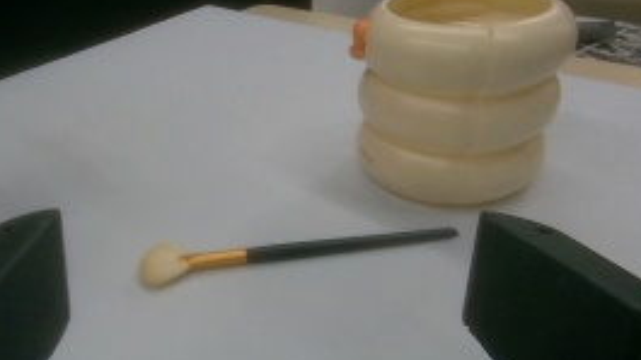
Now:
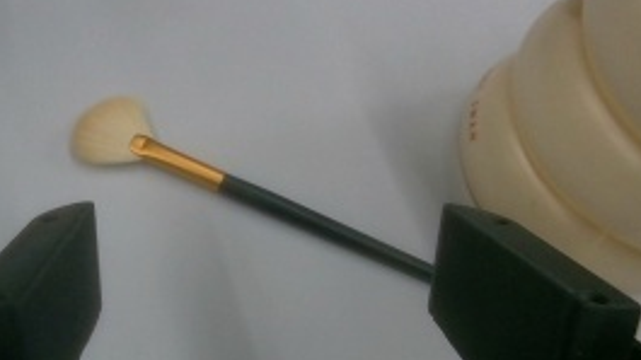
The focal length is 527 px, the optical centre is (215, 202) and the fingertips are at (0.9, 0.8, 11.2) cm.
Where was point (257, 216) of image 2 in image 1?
[280, 264]
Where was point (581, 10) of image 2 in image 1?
[371, 69]
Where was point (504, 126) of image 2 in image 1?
[383, 144]
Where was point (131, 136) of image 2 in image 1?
[176, 258]
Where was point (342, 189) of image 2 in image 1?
[318, 226]
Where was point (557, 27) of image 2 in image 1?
[369, 84]
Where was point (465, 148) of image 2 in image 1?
[370, 169]
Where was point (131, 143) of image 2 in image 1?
[179, 261]
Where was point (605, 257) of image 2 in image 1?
[480, 171]
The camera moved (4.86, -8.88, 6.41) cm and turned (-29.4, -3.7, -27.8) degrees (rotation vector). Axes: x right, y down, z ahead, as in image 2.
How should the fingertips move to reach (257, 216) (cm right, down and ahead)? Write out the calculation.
Same point in image 1: (280, 264)
Lens distortion: small
Without the rotation = (280, 264) rotated by (29.4, 3.7, 27.8) degrees = (349, 28)
Disparity in y = 28 - 216 = -188 px
Pixels from centre = 28 - 202 = -174 px
Depth = (focal length × move down - pixels from centre × move ahead) / disparity = (527 × (-8.88) - (-174) × 6.41) / (-188) = (-4679.76 - (-1115.34)) / (-188) = -3564.42 / (-188) = 19.0 cm
Right of the camera = (x - centre x) × depth / focal length = (257 - 215) × 19.0 / 527 = 1.5 cm
Down from the camera = (y - centre y) × depth / focal length = (216 - 202) × 19.0 / 527 = 0.5 cm
From the fingertips = (right, down, depth) - fingertips = (1.5, 0.5, 19.0) - (0.9, 0.8, 11.2) = (0.6, -0.3, 7.8) cm
Between the fingers? no
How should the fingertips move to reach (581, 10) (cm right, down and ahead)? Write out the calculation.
Same point in image 1: (371, 69)
Lens distortion: small
Without the rotation = (371, 69) rotated by (29.4, 3.7, 27.8) degrees = (592, -150)
Disparity in y = -150 - 10 = -160 px
Pixels from centre = -150 - 202 = -352 px
Depth = (focal length × move down - pixels from centre × move ahead) / disparity = (527 × (-8.88) - (-352) × 6.41) / (-160) = (-4679.76 - (-2256.32)) / (-160) = -2423.44 / (-160) = 15.1 cm
Right of the camera ≈ 10.6 cm
Down from the camera ≈ -5.6 cm
From the fingertips = (right, down, depth) - fingertips = (10.6, -5.6, 15.1) - (0.9, 0.8, 11.2) = (9.7, -6.4, 3.9) cm
Between the fingers? no
